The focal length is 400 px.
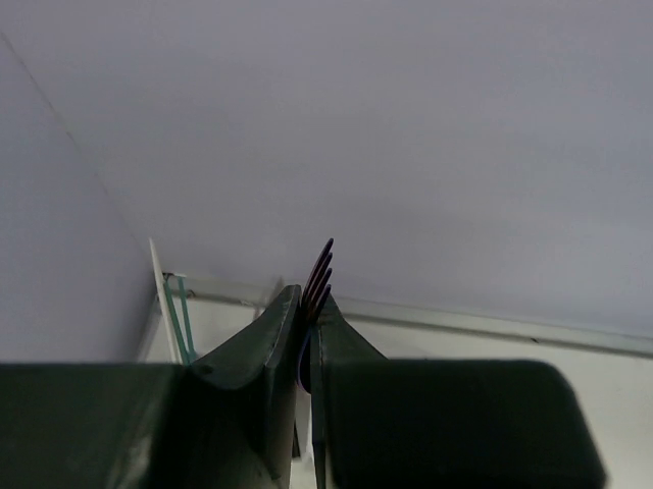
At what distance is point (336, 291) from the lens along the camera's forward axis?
532mm

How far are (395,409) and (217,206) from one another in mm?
399

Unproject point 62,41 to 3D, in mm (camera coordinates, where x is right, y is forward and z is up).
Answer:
(-179, 272, 145)

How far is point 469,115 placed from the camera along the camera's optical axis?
0.281 m

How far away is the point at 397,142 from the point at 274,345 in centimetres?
25.2

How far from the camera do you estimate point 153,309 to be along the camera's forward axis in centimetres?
52.7

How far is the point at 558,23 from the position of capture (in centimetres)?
22.2

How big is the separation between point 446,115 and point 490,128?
1.36 inches

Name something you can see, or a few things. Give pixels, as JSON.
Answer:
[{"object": "dark purple fork", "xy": [318, 270]}]

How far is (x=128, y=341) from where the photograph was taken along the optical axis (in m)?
0.492

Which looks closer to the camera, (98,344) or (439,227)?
(439,227)

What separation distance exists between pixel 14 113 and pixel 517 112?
366 mm

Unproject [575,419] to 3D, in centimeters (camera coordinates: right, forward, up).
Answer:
(2.0, 3.1, -1.3)

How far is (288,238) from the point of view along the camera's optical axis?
1.459 ft

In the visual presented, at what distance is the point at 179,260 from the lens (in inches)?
20.39

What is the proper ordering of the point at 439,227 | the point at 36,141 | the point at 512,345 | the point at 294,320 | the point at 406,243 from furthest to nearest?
1. the point at 512,345
2. the point at 406,243
3. the point at 439,227
4. the point at 36,141
5. the point at 294,320

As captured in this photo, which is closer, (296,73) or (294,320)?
(294,320)

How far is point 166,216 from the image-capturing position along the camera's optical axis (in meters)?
0.438
